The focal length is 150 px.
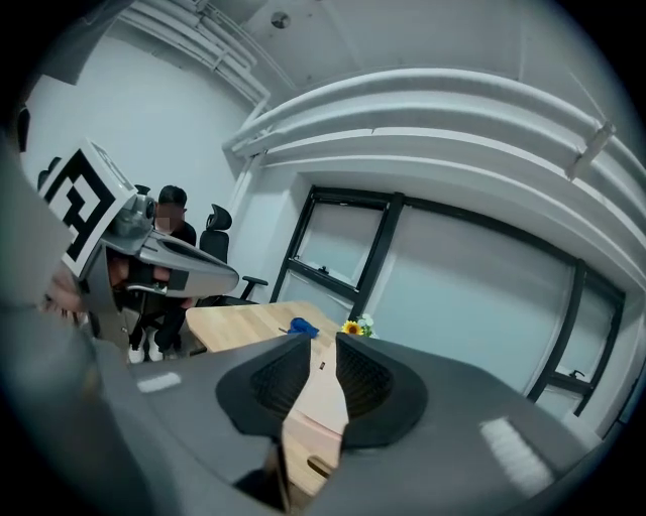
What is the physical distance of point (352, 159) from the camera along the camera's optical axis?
1.052 m

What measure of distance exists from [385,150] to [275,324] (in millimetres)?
1316

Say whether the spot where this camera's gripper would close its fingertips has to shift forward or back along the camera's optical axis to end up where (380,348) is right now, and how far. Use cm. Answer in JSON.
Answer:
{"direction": "back", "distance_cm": 3.0}

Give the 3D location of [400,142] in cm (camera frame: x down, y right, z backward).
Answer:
(-77.9, 51.5, -80.8)

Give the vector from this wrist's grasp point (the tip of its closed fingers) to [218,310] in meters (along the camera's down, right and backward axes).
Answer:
(0.176, -0.449, -0.457)

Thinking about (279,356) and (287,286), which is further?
(287,286)

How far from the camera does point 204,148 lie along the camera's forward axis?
1.306 m

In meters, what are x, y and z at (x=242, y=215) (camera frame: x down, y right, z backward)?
(-0.549, -1.022, -1.753)

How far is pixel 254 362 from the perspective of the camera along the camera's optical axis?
2.43 inches

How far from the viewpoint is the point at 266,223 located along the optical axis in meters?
1.465

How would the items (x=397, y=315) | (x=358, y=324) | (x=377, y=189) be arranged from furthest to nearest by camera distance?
1. (x=377, y=189)
2. (x=397, y=315)
3. (x=358, y=324)

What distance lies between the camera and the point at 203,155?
4.377 ft

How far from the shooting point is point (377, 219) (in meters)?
1.214

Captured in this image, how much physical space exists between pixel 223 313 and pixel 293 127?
4.540 feet

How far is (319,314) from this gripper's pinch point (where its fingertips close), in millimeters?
892

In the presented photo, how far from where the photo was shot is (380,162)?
0.932m

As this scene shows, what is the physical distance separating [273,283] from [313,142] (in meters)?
1.453

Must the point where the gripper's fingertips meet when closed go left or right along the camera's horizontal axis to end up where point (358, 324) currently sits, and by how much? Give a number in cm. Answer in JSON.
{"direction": "right", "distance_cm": 16.3}

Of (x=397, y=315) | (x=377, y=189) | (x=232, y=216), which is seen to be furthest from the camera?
(x=232, y=216)

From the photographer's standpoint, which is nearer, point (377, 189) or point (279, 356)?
point (279, 356)

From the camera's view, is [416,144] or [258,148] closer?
[416,144]

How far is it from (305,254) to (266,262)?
0.405 metres

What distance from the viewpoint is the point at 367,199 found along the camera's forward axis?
1.233 metres

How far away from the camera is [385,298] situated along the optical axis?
1.123 metres

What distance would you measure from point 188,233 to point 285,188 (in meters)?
0.952

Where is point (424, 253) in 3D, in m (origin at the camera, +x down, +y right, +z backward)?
(-0.036, 0.754, -1.011)

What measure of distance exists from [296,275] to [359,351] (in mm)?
1546
